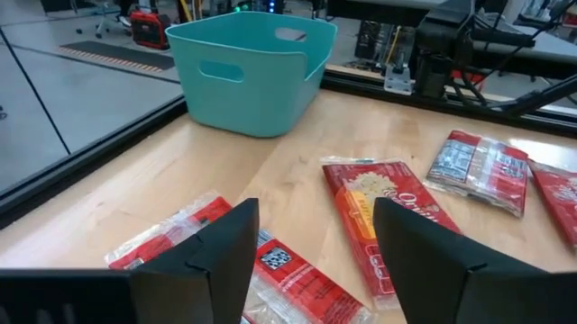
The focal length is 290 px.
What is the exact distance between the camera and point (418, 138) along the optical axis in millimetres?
442

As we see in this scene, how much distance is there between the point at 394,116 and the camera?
501 millimetres

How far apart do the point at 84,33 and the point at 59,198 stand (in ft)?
15.34

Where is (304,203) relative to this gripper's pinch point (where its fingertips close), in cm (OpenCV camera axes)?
(0.4, 2.1, 19.1)

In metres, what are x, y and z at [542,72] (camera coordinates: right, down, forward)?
(0.656, -0.242, 0.755)

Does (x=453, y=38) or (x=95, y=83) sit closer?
(x=453, y=38)

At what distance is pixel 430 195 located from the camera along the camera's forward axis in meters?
0.31

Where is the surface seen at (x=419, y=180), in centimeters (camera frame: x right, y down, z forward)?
(15.6, 1.9, 35.2)

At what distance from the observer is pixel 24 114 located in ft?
6.60

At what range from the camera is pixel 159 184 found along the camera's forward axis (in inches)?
12.07

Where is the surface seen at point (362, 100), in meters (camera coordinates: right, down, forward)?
(0.135, -0.122, 0.548)

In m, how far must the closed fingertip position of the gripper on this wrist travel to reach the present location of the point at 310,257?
0.15

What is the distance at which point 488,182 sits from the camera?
1.118ft

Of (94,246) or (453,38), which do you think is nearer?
(94,246)

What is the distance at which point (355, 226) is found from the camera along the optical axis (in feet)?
0.89

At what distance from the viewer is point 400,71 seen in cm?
61.3

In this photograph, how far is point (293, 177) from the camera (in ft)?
1.10

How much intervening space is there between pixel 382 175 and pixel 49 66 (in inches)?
142.78

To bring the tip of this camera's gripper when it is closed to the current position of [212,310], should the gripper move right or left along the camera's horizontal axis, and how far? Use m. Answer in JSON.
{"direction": "left", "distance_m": 0.027}

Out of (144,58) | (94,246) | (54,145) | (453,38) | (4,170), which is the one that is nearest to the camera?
(94,246)

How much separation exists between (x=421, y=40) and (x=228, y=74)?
344mm

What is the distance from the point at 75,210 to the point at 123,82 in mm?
2827

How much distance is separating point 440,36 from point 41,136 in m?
2.24

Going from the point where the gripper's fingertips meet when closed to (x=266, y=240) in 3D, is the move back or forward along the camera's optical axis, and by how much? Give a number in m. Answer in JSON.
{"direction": "forward", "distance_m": 0.140}

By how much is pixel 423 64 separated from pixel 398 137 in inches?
7.17

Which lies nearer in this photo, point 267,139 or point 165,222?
point 165,222

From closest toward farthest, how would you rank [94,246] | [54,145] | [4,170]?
[94,246] < [4,170] < [54,145]
